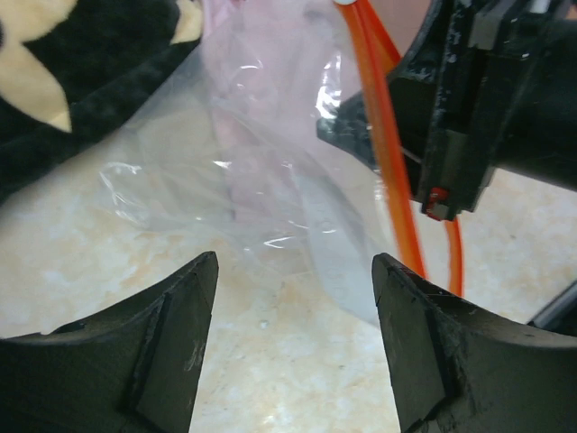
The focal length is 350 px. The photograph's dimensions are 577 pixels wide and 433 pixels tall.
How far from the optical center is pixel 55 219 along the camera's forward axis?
34.0cm

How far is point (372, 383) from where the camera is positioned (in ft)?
1.17

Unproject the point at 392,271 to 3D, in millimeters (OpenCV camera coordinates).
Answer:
(36, 19, 126)

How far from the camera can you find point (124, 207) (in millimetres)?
355

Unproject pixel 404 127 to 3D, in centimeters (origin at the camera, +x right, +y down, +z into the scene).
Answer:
(5.2, -4.2, 16.4)

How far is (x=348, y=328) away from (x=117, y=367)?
323mm

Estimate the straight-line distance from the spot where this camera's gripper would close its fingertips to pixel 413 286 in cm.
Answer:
5.4

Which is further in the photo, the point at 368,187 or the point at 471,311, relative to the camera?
the point at 368,187

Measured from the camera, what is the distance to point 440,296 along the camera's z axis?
101 millimetres

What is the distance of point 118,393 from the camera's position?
0.07 m

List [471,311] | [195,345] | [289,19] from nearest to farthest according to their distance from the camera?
[471,311] → [195,345] → [289,19]

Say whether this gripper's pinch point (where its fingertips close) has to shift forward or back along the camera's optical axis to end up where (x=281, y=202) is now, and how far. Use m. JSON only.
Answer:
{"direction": "forward", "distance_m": 0.227}

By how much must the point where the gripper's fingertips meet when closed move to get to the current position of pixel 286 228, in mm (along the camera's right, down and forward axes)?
(-8, -7, 221)

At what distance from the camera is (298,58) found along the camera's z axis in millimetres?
341

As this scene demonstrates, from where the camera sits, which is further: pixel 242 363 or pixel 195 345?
pixel 242 363

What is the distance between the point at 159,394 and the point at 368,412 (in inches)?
12.55

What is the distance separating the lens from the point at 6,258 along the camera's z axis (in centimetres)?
32.5

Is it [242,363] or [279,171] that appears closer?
[242,363]

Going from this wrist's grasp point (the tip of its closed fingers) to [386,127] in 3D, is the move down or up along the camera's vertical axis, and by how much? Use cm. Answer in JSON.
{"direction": "up", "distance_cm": 6.0}

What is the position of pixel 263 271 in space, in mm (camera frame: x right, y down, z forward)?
(-30, 56, 364)

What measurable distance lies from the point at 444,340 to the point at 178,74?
36.3 centimetres

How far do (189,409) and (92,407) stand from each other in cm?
5.9

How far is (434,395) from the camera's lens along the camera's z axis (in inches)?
3.26

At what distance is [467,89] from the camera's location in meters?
0.12

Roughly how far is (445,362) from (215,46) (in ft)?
1.19

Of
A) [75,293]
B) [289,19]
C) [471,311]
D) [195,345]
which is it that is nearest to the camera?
[471,311]

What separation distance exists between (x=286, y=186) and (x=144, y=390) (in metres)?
0.31
